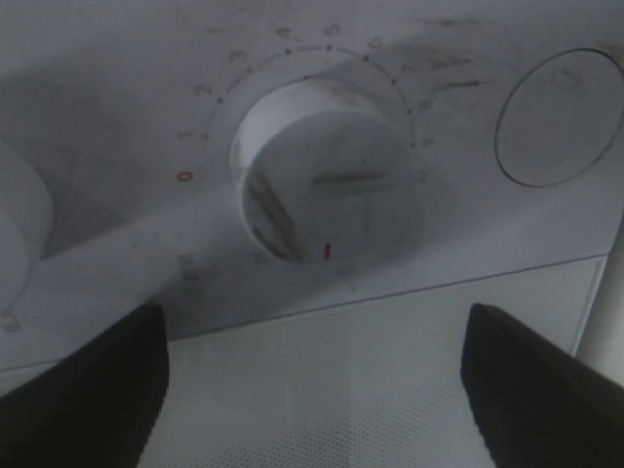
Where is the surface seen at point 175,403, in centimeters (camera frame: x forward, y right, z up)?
(14.0, -3.9, -5.4)

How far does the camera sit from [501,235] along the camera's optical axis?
0.443ft

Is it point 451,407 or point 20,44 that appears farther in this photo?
point 451,407

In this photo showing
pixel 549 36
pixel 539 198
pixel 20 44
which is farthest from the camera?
pixel 539 198

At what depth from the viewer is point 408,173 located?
0.323 ft

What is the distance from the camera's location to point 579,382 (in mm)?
82

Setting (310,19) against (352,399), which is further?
(352,399)

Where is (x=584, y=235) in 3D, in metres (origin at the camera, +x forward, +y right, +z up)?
(0.143, 0.079, -0.006)

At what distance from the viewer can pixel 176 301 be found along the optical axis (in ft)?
0.399

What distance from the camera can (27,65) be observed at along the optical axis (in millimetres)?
88

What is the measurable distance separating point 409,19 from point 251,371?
101 millimetres

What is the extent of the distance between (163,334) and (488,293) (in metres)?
0.093

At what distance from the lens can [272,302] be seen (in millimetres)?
129

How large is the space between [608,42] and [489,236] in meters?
0.054

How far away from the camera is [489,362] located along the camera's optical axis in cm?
10.5

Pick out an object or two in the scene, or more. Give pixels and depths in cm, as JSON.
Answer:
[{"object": "round white timer dial", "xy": [327, 186], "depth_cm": 9.6}]

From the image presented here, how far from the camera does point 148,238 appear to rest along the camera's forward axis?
11.1cm

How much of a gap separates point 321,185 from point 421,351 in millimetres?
82
